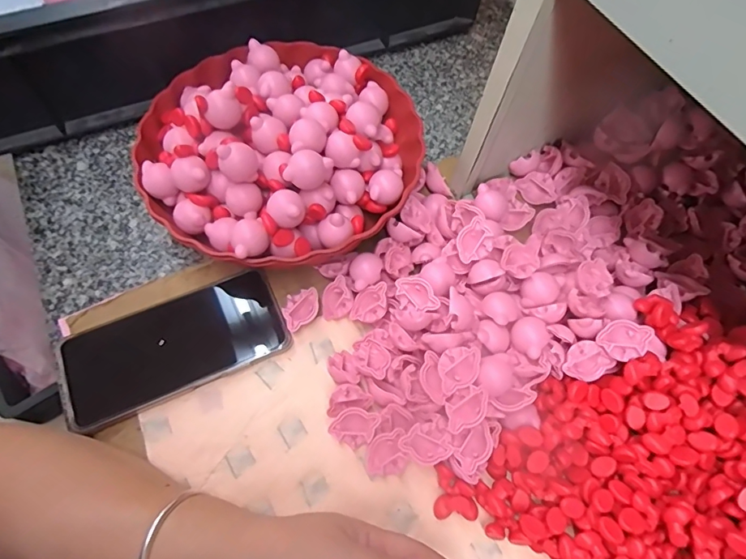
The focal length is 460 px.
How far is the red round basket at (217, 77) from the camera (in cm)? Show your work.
Edge pixels: (131, 153), (426, 153)
Actual span parallel to the image plane ~ 25.5 cm
Span in the image = 426 - 131 = 295 px
Distance = focal length * actual span / span in the image = 460 * 25.5 / 295 = 39.8 cm
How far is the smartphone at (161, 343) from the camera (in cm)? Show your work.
Edge pixels: (61, 393), (275, 299)
Actual span parallel to the image plane ~ 18.4 cm
Span in the image = sqrt((275 - 61)**2 + (393 - 299)**2) = 234 px
Distance = focal length * actual span / span in the image = 460 * 18.4 / 234 = 36.2 cm
